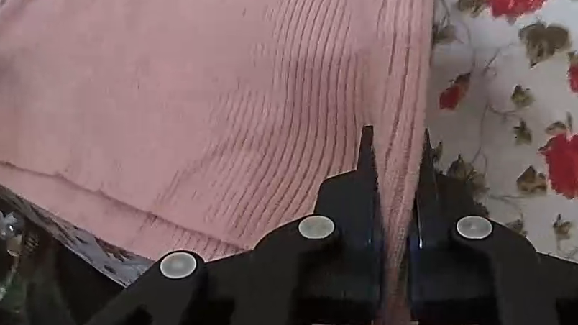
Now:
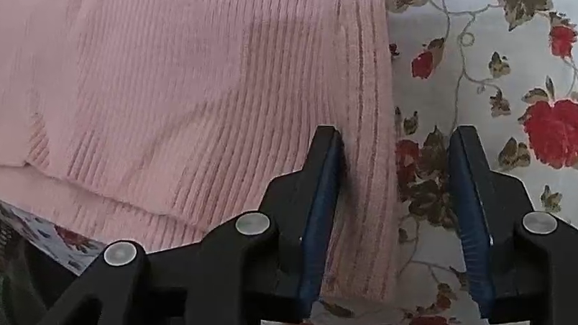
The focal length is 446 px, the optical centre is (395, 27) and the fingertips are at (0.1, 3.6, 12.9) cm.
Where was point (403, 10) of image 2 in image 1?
[433, 47]
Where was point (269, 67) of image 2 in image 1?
[309, 101]
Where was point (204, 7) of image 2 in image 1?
[250, 42]
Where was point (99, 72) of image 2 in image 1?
[142, 96]
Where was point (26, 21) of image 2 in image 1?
[72, 43]
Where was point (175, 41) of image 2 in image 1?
[220, 72]
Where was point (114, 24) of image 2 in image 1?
[159, 53]
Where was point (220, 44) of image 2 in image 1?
[263, 78]
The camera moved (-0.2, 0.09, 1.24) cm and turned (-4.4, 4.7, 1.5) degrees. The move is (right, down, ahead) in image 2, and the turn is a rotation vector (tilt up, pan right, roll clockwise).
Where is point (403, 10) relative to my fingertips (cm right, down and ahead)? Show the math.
Match in image 1: (433, 47)
Lens distortion: small
With the camera's turn undone = (433, 47) rotated by (4.4, -4.7, -1.5) degrees = (396, 12)
Parallax in x = 396 - 403 = -7 px, too small to triangulate
Depth: about 14.1 cm
Right of the camera = (x - centre x) * depth / focal length = (403 - 395) * 14.1 / 446 = 0.3 cm
Down from the camera = (y - centre y) * depth / focal length = (10 - 27) * 14.1 / 446 = -0.5 cm
From the fingertips = (right, down, depth) - fingertips = (0.3, -0.5, 14.1) - (0.1, 3.6, 12.9) = (0.2, -4.1, 1.2) cm
Would closing now pinch that exact spot? no
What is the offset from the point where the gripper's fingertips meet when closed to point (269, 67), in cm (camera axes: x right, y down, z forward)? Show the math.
Match in image 1: (309, 101)
Lens distortion: small
With the camera's turn undone = (309, 101) rotated by (4.4, -4.7, -1.5) degrees = (273, 70)
Parallax in x = 273 - 269 = 4 px, too small to triangulate
Depth: about 13.5 cm
Right of the camera = (x - centre x) * depth / focal length = (269 - 395) * 13.5 / 446 = -3.8 cm
Down from the camera = (y - centre y) * depth / focal length = (67 - 27) * 13.5 / 446 = 1.2 cm
From the fingertips = (right, down, depth) - fingertips = (-3.8, 1.2, 13.5) - (0.1, 3.6, 12.9) = (-3.9, -2.4, 0.6) cm
Would closing now pinch that exact spot? no
